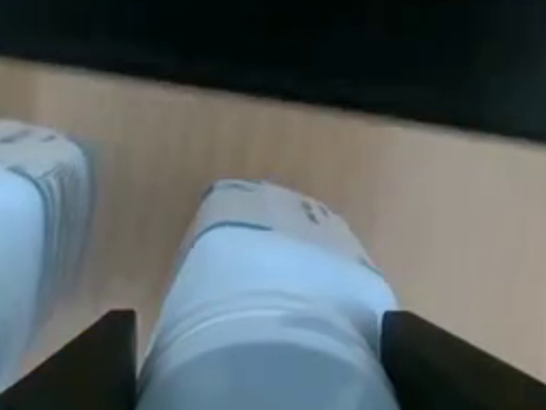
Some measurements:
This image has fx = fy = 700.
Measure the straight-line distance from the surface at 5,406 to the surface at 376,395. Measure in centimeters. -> Around 4.6 centimeters, point to point.
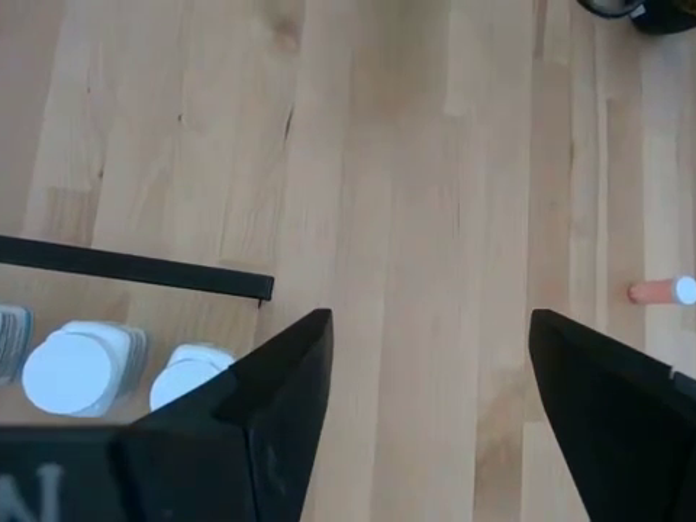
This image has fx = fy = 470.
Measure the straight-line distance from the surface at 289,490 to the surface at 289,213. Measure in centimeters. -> Around 33.5 centimeters, point to point.
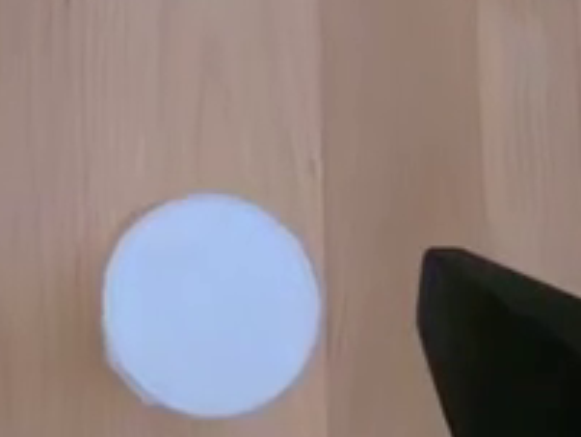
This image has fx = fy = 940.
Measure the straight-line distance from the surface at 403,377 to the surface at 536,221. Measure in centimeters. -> Around 6.1 centimeters, point to point.
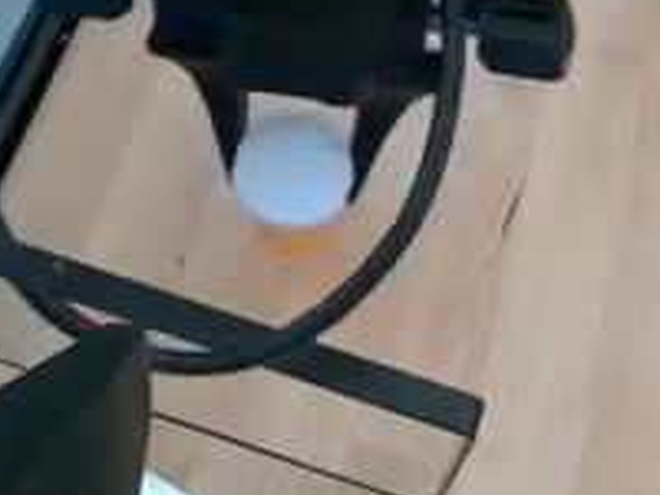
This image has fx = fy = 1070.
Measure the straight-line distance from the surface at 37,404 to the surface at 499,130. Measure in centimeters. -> Around 45.7 centimeters, point to point.
